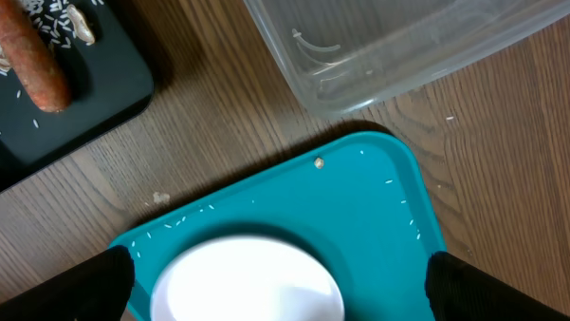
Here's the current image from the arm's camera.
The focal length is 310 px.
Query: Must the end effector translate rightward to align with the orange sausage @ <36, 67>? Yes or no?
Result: No.
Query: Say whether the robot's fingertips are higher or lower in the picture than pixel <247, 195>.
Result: The robot's fingertips are lower in the picture.
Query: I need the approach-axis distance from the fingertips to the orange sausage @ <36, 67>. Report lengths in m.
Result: Something like 0.149 m.
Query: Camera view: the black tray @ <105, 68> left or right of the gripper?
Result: Hmm, left.
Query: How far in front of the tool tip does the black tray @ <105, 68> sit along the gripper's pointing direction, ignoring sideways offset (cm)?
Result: About 17.3 cm, forward only.
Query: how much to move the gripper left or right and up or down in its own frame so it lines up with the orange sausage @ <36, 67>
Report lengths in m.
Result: It's 0.173 m to the left and 0.033 m up in the gripper's frame.
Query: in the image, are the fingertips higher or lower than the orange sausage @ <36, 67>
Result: In the image, the fingertips appear lower than the orange sausage @ <36, 67>.
